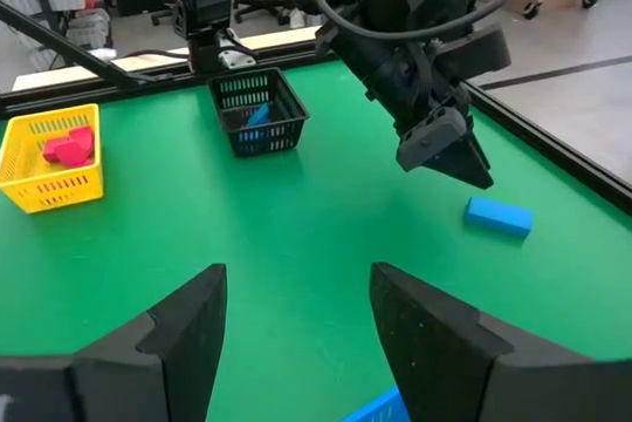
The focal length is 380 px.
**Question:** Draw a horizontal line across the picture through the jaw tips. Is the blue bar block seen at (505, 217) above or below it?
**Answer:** Above.

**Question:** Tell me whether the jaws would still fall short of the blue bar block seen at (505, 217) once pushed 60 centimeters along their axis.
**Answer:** Nope.

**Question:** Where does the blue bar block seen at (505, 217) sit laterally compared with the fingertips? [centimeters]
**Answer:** Right 23.8 centimeters.

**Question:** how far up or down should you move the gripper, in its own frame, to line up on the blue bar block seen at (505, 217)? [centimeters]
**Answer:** Down 8.3 centimeters.

